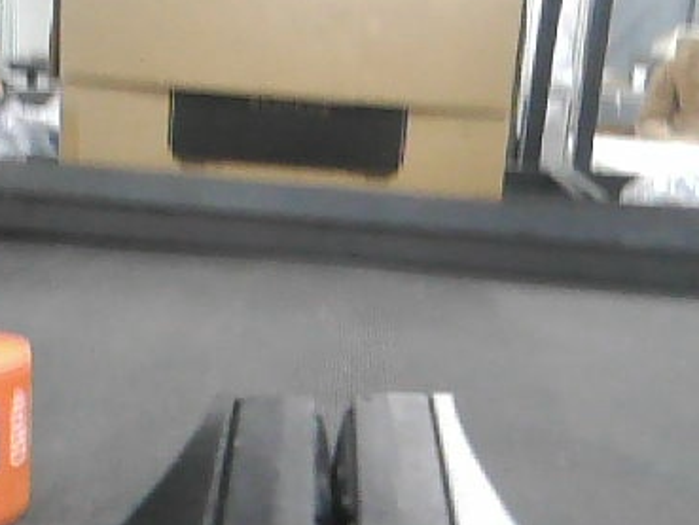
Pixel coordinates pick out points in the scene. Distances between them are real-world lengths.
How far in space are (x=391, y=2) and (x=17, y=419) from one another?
0.592 m

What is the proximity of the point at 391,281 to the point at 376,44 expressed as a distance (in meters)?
0.231

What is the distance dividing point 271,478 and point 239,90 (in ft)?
2.765

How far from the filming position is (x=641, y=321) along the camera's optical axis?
84.1 cm

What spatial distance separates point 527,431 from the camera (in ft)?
1.982

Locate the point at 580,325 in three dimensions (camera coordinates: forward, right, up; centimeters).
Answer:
(82.1, 19.8, -5.3)

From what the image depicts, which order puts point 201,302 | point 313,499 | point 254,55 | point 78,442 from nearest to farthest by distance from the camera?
point 313,499 < point 78,442 < point 201,302 < point 254,55

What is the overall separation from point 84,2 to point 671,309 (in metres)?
0.624

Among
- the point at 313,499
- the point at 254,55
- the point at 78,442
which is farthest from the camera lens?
the point at 254,55

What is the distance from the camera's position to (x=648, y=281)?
0.942 meters

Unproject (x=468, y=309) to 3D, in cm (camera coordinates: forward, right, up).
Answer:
(82.9, 10.4, -4.1)

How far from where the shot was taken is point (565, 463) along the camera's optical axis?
56.8cm

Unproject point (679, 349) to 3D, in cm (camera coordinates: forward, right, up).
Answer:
(78.1, 26.6, -6.9)

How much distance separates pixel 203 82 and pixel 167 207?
0.128m

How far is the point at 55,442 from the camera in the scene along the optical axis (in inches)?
20.91

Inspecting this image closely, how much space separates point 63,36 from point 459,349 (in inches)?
22.36

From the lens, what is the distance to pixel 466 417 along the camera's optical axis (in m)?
0.616

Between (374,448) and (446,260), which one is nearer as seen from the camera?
(374,448)

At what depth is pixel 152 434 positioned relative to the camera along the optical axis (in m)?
0.550

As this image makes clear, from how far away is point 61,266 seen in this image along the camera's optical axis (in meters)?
0.856

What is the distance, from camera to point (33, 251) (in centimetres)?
90.0

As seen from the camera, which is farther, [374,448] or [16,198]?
[16,198]

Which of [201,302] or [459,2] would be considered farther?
[459,2]
